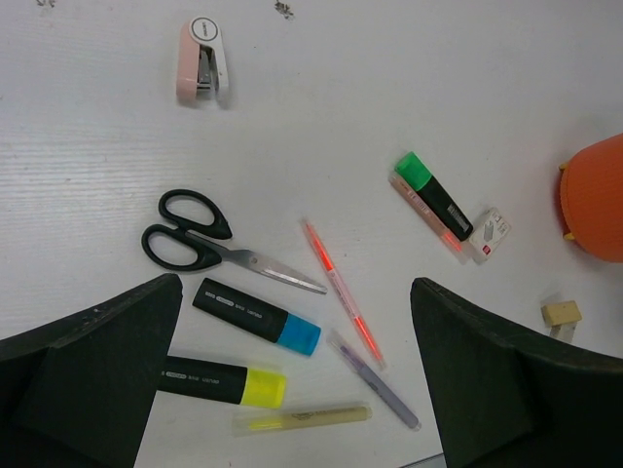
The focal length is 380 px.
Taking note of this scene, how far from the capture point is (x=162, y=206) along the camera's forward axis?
291 millimetres

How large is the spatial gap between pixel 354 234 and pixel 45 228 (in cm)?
24.7

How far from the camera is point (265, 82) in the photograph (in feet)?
1.14

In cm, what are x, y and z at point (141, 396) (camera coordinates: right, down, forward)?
(-5.1, 4.8, 11.6)

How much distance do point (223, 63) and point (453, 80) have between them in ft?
0.87

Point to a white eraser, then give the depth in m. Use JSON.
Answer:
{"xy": [490, 234], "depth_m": 0.393}

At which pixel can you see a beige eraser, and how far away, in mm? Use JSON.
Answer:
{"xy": [562, 313], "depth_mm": 409}

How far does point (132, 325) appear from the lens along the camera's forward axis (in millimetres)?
110

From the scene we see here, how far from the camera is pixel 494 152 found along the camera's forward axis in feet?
1.43

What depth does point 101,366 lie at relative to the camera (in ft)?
0.31

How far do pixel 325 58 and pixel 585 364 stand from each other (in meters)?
0.37

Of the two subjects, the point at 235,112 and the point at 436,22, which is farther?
the point at 436,22

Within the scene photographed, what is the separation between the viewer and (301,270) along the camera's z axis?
13.07 inches

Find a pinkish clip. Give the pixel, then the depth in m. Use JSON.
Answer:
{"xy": [202, 60], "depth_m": 0.309}

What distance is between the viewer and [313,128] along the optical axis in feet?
1.17

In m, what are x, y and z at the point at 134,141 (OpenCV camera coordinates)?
(-0.137, -0.078, 0.300)

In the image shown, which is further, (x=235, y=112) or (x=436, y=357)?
(x=235, y=112)

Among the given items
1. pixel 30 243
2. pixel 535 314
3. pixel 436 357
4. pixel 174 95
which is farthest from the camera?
pixel 535 314

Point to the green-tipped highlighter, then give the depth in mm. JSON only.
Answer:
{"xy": [434, 195], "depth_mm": 377}

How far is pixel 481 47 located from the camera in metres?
0.45

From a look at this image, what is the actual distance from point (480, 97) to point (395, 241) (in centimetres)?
21.5
